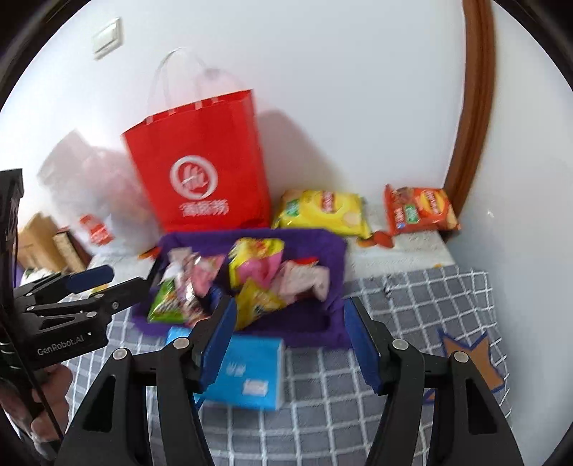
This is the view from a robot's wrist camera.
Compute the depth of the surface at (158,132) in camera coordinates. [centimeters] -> Around 26.5 centimeters.
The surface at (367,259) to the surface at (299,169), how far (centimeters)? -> About 23.6 centimeters.
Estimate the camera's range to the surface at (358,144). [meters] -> Maybe 0.418 meters.
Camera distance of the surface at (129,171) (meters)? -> That's 0.377 meters.
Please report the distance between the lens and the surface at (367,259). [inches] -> I'd say 15.3 inches.
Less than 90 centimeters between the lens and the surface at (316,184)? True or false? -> true
